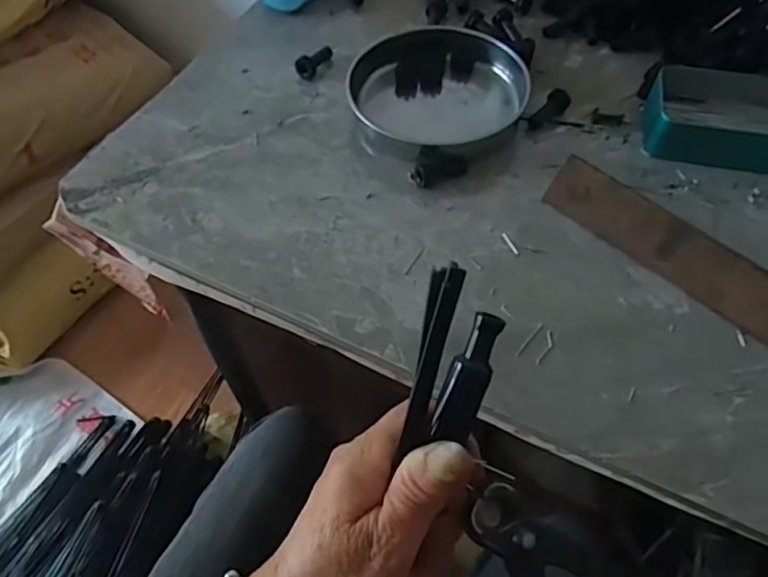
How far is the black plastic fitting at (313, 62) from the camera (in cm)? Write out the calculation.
Edges: (328, 46), (300, 77)
Real size ~ 3.6 cm
Size in the image = sqrt((328 - 300)**2 + (77 - 46)**2) = 42 px
Focal length ~ 590 px
Distance from the camera = focal length * real size / size in the image = 590 * 3.6 / 42 = 50.6 cm
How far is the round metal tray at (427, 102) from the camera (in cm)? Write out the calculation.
Edges: (345, 92), (530, 92)
Real size ~ 15.0 cm
Size in the image = 530 - 345 = 185 px
Distance from the camera = focal length * real size / size in the image = 590 * 15.0 / 185 = 47.8 cm
